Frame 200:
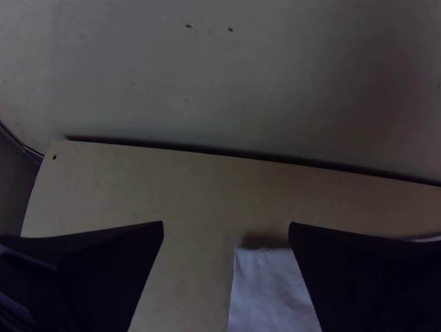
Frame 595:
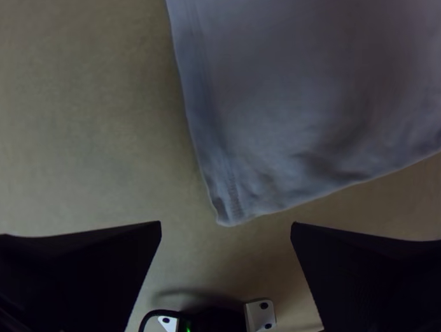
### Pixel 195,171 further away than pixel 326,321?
Yes.

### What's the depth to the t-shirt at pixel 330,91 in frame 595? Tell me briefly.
Roughly 133 mm.

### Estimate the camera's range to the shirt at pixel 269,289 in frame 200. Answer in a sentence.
That's 182 mm.

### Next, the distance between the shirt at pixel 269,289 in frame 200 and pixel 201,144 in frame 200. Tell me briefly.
roughly 178 mm

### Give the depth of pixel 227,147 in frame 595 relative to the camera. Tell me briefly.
Close to 142 mm.

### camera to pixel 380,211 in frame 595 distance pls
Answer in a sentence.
I'd say 158 mm.

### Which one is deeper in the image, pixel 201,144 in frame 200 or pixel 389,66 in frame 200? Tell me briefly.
Probably pixel 201,144 in frame 200.

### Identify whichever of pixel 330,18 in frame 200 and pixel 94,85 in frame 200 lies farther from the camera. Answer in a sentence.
Pixel 94,85 in frame 200, it's more distant.

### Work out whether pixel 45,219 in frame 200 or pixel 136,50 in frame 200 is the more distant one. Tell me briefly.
Pixel 45,219 in frame 200.

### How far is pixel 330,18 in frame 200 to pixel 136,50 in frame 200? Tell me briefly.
Roughly 152 mm.

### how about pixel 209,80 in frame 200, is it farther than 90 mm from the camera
Yes.

